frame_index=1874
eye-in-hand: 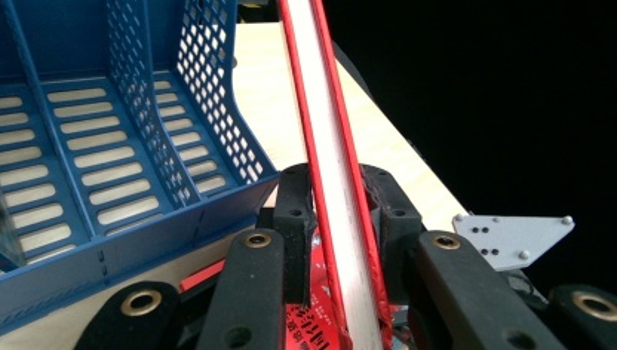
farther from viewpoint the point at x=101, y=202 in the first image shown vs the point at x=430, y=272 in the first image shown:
The point at x=101, y=202 in the first image shown
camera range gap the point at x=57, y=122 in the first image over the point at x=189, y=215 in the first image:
3.1 in
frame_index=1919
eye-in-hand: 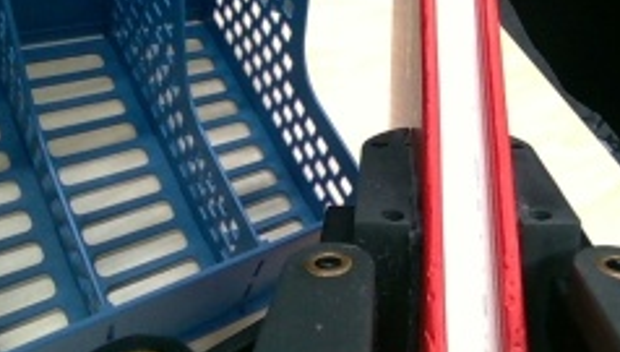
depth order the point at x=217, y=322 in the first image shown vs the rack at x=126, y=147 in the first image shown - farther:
The rack at x=126, y=147 in the first image shown
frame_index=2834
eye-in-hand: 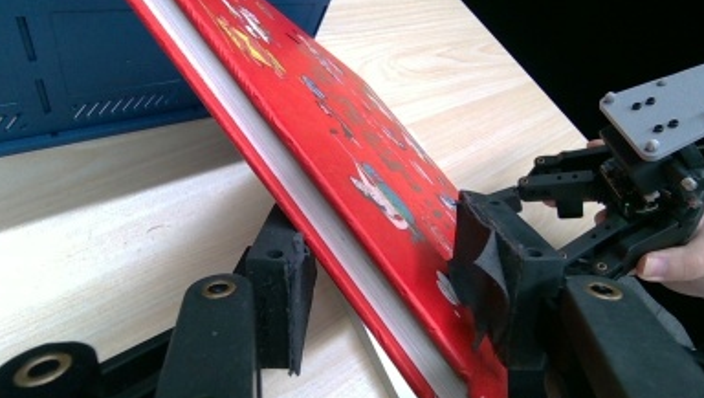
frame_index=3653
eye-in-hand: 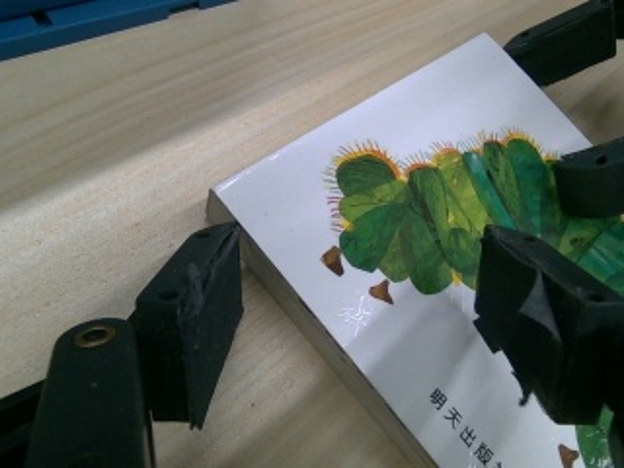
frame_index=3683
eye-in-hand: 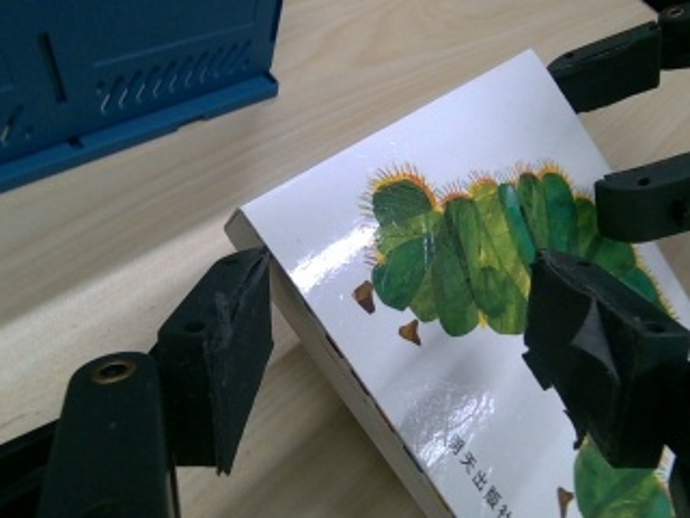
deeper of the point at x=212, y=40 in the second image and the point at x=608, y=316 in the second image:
The point at x=212, y=40 in the second image
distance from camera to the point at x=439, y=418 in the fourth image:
3.8 in
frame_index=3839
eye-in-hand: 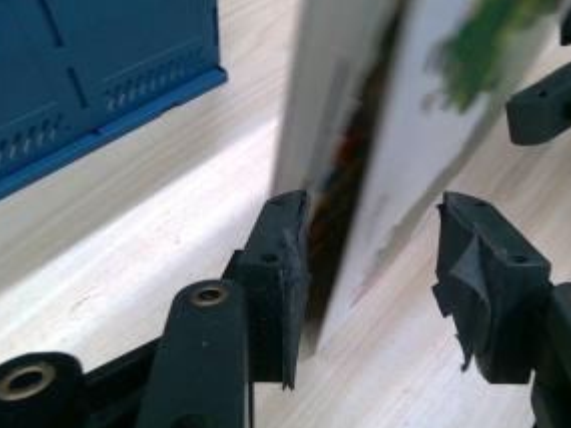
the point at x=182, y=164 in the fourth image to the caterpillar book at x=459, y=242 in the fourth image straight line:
3.1 in
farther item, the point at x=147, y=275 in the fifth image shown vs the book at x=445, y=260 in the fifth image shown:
The point at x=147, y=275 in the fifth image shown
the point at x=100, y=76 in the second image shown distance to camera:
18.2 in
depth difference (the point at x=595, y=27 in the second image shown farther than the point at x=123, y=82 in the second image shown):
22.9 in
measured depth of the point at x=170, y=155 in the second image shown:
16.8 in
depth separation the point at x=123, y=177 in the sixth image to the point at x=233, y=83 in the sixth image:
1.7 in
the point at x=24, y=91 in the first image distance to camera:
14.0 in
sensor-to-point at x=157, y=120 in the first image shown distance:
12.0 in
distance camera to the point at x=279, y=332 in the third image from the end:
4.3 in
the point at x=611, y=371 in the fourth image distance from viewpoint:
2.4 in
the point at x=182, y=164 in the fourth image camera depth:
4.7 in
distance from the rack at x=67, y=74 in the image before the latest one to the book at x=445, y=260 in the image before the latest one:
4.9 in
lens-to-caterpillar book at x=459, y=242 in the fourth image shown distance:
4.2 in
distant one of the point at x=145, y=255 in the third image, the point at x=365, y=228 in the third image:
The point at x=145, y=255 in the third image
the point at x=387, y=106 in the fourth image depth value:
4.8 in
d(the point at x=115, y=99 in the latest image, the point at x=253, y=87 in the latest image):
3.2 in
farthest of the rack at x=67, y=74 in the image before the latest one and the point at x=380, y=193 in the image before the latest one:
The rack at x=67, y=74 in the image before the latest one
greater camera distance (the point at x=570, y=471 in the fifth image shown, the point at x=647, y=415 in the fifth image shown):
The point at x=570, y=471 in the fifth image shown
